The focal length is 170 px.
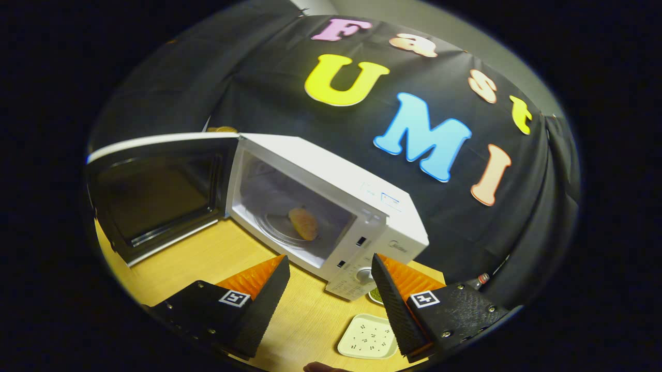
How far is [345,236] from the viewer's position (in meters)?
0.271

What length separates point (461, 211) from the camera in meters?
0.534

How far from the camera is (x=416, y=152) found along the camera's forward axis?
552 millimetres

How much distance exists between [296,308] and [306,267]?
0.373 feet

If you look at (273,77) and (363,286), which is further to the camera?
(273,77)

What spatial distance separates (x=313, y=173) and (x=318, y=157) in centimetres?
13.7

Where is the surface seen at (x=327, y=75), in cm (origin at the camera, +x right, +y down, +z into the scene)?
(-1.7, -54.4, 54.0)

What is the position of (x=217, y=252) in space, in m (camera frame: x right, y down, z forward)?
(-0.244, 0.156, 0.270)

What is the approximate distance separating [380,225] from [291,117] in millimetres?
617

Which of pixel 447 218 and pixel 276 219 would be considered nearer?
pixel 276 219

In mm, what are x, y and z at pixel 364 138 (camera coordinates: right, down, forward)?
(127, -215, 588)

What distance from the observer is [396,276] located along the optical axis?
99 millimetres

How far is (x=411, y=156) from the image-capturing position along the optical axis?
1.836ft

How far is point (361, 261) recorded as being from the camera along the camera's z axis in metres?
0.241

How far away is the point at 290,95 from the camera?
59.7 centimetres

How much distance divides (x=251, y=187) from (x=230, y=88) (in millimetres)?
649

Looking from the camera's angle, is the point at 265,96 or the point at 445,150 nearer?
the point at 445,150

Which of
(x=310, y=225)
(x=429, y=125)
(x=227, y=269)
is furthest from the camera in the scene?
(x=429, y=125)

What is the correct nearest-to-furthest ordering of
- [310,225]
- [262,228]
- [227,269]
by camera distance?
[227,269] < [262,228] < [310,225]

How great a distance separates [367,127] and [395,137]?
0.115 metres

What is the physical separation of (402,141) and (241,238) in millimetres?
631

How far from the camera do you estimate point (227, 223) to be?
14.18 inches

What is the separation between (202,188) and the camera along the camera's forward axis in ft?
0.886
